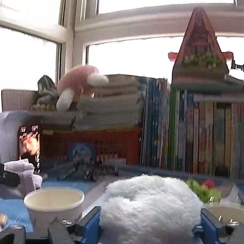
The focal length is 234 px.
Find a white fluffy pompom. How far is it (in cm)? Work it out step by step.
Location: (150, 210)
Endpoints: (100, 215), (193, 227)
Apparent span = √((193 − 100)² + (227 − 215)²) = 94 px
Real span ≈ 5.0 cm
Depth = focal length × real span / apparent span = 234 × 5.0 / 94 = 12.4 cm
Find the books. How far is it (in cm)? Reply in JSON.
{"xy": [215, 135], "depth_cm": 68.8}
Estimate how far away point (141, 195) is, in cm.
13.3
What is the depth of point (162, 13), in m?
0.788
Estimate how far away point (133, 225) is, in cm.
11.5
